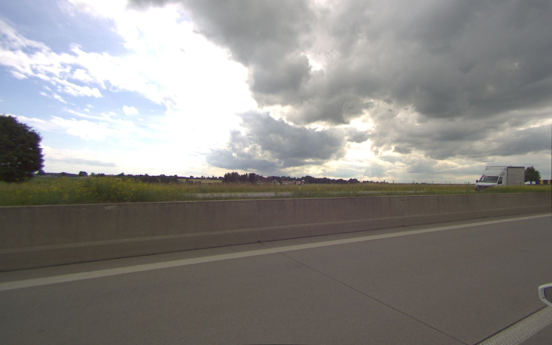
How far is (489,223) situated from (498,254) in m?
4.37

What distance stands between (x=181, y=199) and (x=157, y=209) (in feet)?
1.53

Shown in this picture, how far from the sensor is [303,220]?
704cm

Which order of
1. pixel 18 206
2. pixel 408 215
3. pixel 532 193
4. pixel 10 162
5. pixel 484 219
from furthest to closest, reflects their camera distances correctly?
pixel 10 162
pixel 532 193
pixel 484 219
pixel 408 215
pixel 18 206

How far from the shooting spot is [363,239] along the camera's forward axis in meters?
6.52

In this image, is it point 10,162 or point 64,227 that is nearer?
point 64,227

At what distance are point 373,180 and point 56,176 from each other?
1596 inches

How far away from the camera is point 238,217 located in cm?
619

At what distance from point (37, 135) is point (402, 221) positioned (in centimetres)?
3629

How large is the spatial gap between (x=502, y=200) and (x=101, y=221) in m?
15.2

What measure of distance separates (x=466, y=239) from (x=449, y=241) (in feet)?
2.42

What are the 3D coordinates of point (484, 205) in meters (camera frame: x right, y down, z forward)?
(8.59, 1.25, 11.76)

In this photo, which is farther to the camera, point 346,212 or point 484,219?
point 484,219

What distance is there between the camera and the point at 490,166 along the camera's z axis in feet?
113

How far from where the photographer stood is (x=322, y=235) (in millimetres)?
6888

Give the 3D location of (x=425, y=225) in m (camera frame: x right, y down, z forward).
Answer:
(4.54, 1.50, 8.70)

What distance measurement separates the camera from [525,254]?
5596 mm

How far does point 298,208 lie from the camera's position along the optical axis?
702cm

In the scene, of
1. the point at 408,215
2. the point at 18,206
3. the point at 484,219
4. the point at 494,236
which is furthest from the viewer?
the point at 484,219

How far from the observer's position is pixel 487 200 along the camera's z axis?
469 inches

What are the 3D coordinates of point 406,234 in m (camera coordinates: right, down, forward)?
(3.31, 1.47, 7.26)

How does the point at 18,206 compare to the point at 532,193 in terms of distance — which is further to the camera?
the point at 532,193

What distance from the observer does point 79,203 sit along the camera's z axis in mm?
4780
